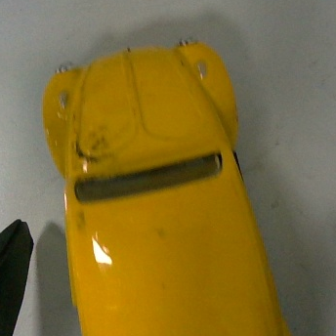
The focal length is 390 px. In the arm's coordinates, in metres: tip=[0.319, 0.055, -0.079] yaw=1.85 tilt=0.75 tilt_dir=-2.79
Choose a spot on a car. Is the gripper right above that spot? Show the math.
Car: at (158, 223)
Going straight down, the gripper lands at: (169, 225)
Error right in the image ≈ -0.002 m
Error up in the image ≈ 0.001 m
Image right, in the arm's axes = (cos(yaw), sin(yaw)) = (cos(1.85), sin(1.85)) = (-0.276, 0.961)
Image up, in the arm's axes = (-sin(yaw), cos(yaw)) = (-0.961, -0.276)
Move = error right × image right + error up × image up = -0.002 × (-0.276, 0.961) + 0.001 × (-0.961, -0.276) = (0.000, -0.002) m
Goal = tip + move = (0.319, 0.055) + (0.000, -0.002) = (0.319, 0.053) m
Distance to move = √(0.000² + (-0.002)²) = 0.002 m
Lined up (within 0.02 m)? 0.002 < 0.02, so yes
